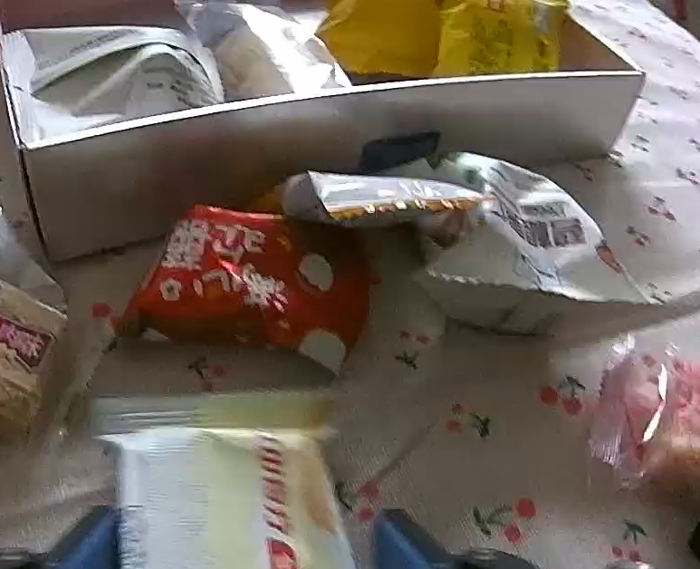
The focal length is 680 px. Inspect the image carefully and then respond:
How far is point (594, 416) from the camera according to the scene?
19.2cm

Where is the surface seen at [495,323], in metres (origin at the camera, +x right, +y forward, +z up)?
(0.044, 0.198, -0.011)

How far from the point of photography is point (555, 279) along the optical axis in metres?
0.183

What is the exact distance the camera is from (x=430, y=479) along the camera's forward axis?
170 millimetres

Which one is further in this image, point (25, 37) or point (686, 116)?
point (686, 116)

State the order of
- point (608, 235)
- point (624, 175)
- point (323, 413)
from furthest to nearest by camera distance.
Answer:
point (624, 175) > point (608, 235) > point (323, 413)

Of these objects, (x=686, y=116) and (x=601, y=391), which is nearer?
(x=601, y=391)

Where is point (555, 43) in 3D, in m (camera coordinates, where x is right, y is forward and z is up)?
(0.095, 0.284, 0.110)

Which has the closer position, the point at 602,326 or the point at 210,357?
the point at 210,357

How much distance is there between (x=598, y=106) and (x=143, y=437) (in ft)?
0.736

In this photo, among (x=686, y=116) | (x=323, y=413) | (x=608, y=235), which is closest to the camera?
(x=323, y=413)

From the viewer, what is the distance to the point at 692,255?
260 mm

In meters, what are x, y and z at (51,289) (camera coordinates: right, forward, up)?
(-0.091, 0.193, 0.000)

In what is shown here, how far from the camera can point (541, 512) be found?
16.7 cm

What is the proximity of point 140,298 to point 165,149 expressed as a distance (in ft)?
0.152

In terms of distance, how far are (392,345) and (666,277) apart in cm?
12.5

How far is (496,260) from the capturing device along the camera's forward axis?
0.181 m

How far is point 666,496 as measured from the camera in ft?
0.575

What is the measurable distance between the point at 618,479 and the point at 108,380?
149 mm

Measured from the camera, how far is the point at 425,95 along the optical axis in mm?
222

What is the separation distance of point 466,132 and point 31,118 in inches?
5.93

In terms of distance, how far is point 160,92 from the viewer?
0.675ft

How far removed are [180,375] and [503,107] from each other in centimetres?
15.1
